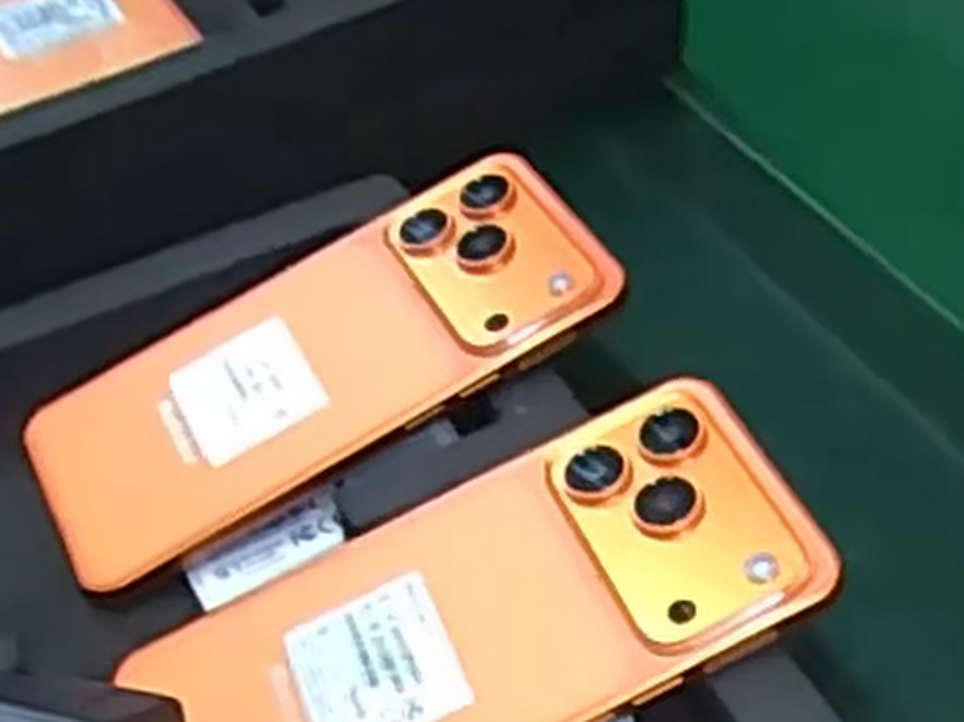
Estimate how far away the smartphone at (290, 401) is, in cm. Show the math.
Edge pixels: (51, 519), (578, 216)
Real size across the line of sight: about 16.9 cm
Apparent size = sqrt((578 - 51)^2 + (519 - 216)^2) = 608 px
Focal length: about 1490 px
Depth = focal length * real size / apparent size = 1490 * 16.9 / 608 = 41.4 cm
